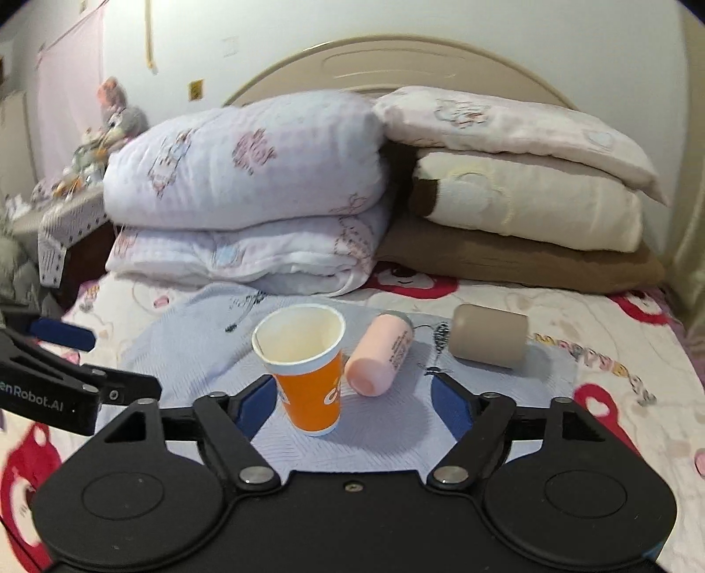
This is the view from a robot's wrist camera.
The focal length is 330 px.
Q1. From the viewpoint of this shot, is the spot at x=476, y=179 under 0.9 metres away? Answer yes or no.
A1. Yes

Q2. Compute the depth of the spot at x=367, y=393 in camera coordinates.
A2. About 0.385 metres

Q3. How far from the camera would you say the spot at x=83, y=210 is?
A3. About 0.914 metres

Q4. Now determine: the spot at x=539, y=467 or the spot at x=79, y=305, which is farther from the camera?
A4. The spot at x=79, y=305

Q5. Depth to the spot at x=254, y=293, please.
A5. About 0.611 metres

